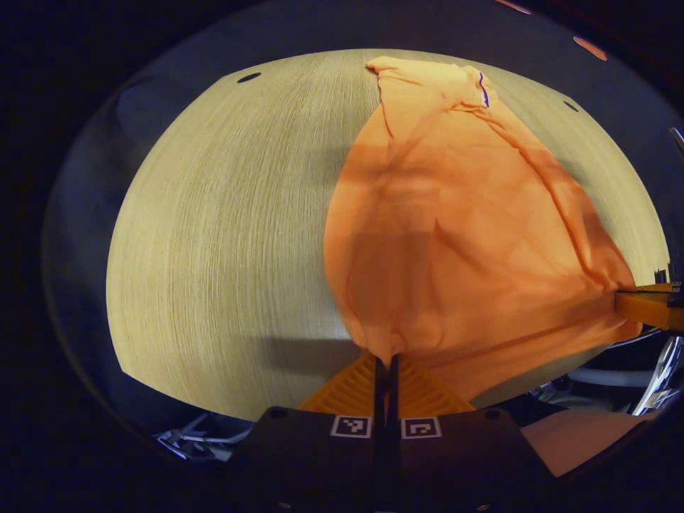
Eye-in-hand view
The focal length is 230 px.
Query: So how far is the spot at pixel column 366, row 293 from the spot at pixel column 419, row 414? Measure in cm.
Result: 10.4 cm.
Query: Where in the image do you see the table, and how far from the camera (in cm)? Not visible? Then just say 'NOT_FOUND'.
Result: column 214, row 235, 20.1 cm
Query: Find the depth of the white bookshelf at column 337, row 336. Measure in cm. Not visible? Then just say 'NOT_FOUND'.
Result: NOT_FOUND
Query: How far is it from the shirt at column 457, row 235 over to the spot at pixel column 481, row 370? Measure in cm. Not visible? Then just say 'NOT_FOUND'.
Result: 13.2 cm.
Query: How far into the scene is the spot at pixel column 226, row 185, counting from the camera? Measure in cm.
Result: 21.7 cm.
